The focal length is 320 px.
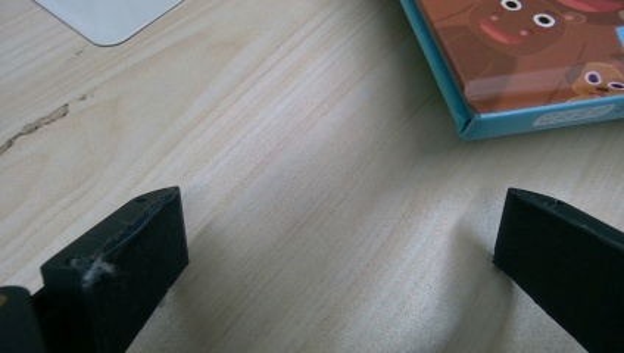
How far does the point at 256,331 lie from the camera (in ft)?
0.284

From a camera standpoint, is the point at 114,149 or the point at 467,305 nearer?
the point at 467,305

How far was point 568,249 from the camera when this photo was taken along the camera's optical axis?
6.3 cm

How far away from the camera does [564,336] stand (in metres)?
0.086

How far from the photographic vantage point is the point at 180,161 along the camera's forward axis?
11.0cm

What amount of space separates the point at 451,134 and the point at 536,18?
0.134ft

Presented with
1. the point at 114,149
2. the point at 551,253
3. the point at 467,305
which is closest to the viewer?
the point at 551,253

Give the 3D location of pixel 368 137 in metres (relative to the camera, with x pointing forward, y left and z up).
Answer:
(0.113, -0.021, 0.014)

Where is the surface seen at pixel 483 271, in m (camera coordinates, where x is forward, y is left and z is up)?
(0.093, -0.051, -0.028)

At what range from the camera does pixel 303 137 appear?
113 millimetres

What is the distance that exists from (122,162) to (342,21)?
0.345 ft

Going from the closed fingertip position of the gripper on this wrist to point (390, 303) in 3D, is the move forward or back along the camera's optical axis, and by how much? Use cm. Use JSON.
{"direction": "back", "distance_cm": 2.3}

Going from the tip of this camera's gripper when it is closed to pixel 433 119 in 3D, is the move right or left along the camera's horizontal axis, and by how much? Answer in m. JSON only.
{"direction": "right", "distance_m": 0.034}

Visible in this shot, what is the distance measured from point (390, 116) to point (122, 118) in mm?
99

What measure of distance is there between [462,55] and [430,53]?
0.037 feet

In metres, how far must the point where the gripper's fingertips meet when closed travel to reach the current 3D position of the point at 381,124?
0.030

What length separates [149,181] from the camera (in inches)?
4.18

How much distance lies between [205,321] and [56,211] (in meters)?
0.062

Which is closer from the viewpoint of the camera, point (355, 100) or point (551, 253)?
point (551, 253)

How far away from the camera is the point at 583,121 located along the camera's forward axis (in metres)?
0.082

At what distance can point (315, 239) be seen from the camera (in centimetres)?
9.7

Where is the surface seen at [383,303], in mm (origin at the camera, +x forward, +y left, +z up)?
(89, -20, -36)

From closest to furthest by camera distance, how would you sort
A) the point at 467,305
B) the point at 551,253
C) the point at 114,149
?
the point at 551,253
the point at 467,305
the point at 114,149

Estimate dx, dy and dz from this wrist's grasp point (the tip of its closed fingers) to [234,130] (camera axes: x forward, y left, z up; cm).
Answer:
(0.2, 3.8, 2.3)

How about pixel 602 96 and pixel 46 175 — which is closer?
pixel 602 96

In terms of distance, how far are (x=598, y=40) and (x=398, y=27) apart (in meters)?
0.072

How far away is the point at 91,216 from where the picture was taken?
10.1cm
